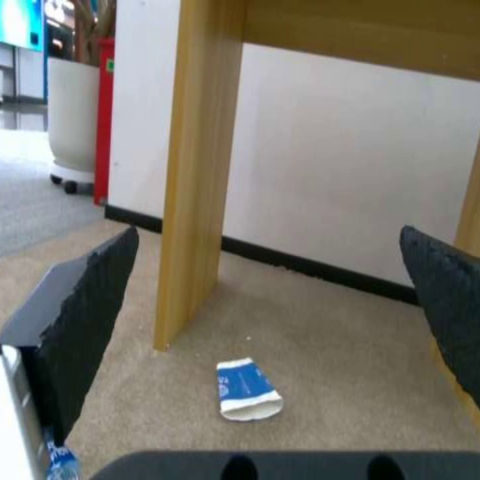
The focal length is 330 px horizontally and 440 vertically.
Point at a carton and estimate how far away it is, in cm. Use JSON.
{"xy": [248, 398], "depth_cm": 58.4}
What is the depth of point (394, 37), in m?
0.826
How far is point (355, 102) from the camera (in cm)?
113.2
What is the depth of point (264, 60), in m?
1.174
